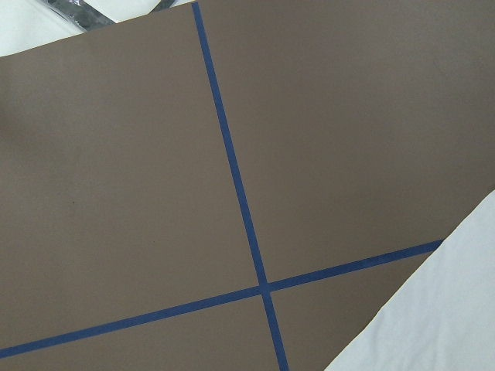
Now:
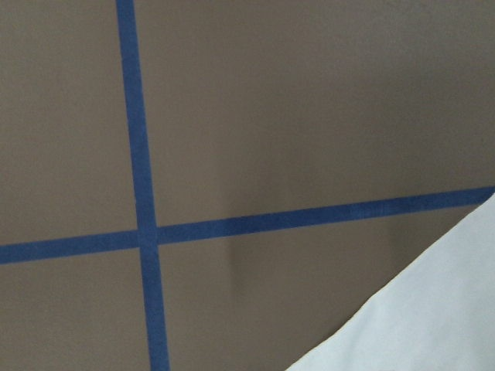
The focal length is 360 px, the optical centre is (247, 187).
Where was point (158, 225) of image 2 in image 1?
[268, 282]
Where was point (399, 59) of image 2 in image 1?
[376, 181]
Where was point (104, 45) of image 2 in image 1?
[230, 200]
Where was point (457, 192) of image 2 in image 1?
[420, 245]
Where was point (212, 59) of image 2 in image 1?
[281, 197]
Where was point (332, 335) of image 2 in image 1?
[364, 329]
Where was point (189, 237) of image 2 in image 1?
[283, 286]
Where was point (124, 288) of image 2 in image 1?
[257, 315]
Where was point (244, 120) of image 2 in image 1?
[301, 225]
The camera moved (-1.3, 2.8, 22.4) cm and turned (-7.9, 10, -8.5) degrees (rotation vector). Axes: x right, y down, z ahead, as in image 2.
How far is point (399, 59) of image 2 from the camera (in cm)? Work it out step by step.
In image 1: (376, 181)
Lens distortion: small
Corrected for the turn = (376, 181) rotated by (7.9, -10, 8.5) degrees = (313, 146)
Shift in y = 146 − 59 = 87 px
Pixels from centre = 146 − 187 = -41 px
Depth = (focal length × move down − pixels from centre × move ahead) ÷ shift = (360 × 2.8 − (-41) × 22.4) ÷ 87 = (1008 − (-918.4)) ÷ 87 = 1926.4 ÷ 87 = 22.1 cm
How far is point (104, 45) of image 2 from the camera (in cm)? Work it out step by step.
In image 1: (230, 200)
Lens distortion: small
Corrected for the turn = (230, 200) rotated by (7.9, -10, 8.5) degrees = (168, 142)
Shift in y = 142 − 45 = 97 px
Pixels from centre = 142 − 187 = -45 px
Depth = (focal length × move down − pixels from centre × move ahead) ÷ shift = (360 × 2.8 − (-45) × 22.4) ÷ 97 = (1008 − (-1008)) ÷ 97 = 2016 ÷ 97 = 20.8 cm
